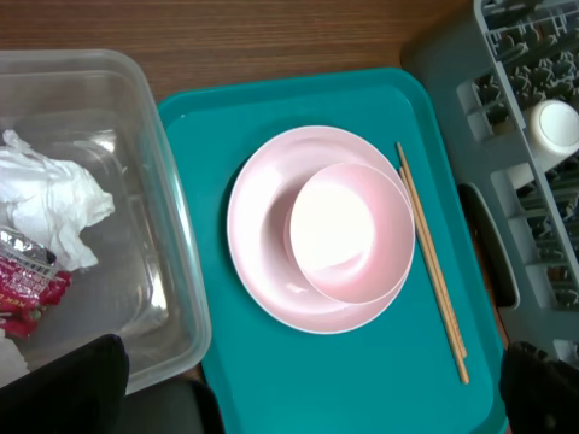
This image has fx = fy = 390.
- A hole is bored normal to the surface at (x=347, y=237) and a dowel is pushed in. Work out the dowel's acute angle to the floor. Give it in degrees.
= 87
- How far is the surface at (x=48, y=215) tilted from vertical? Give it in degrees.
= 88
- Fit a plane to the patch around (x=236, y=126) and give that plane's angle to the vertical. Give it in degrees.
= 89
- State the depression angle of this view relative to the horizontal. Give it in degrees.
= 68
